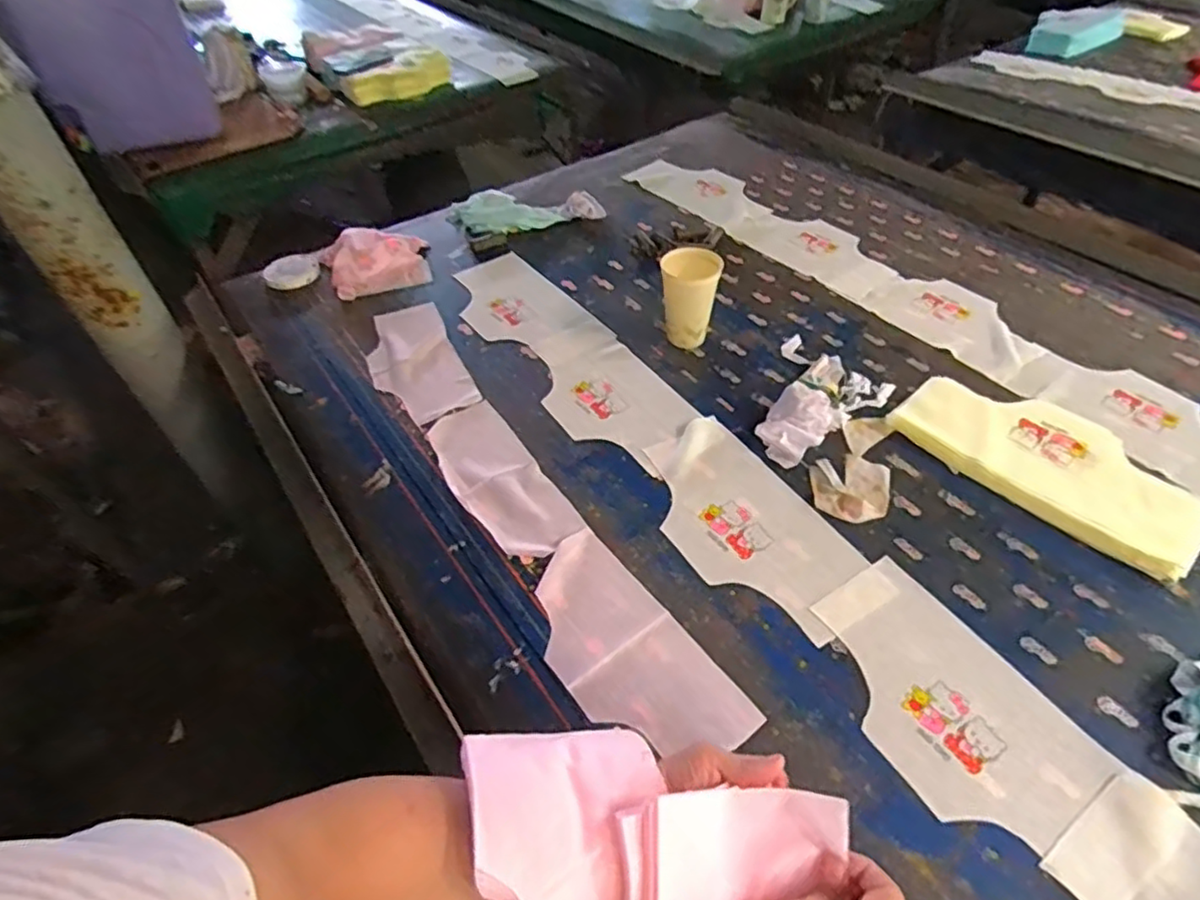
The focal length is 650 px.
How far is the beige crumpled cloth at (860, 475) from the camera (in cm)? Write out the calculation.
Edge pixels: (852, 418), (852, 523)
Real size ≈ 13.2 cm
Size in the image = 523 - 418 = 105 px
Distance = focal length × real size / size in the image = 650 × 13.2 / 105 = 81.7 cm
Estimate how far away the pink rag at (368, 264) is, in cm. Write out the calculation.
Edge pixels: (324, 264), (425, 241)
Real size ≈ 18.3 cm
Size in the image = √((425 - 324)² + (264 - 241)²) = 104 px
Distance = focal length × real size / size in the image = 650 × 18.3 / 104 = 114.4 cm
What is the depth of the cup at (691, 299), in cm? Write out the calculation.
Edge pixels: (702, 247), (676, 347)
Real size ≈ 15.4 cm
Size in the image = √((702 - 676)² + (347 - 247)²) = 103 px
Distance = focal length × real size / size in the image = 650 × 15.4 / 103 = 97.2 cm
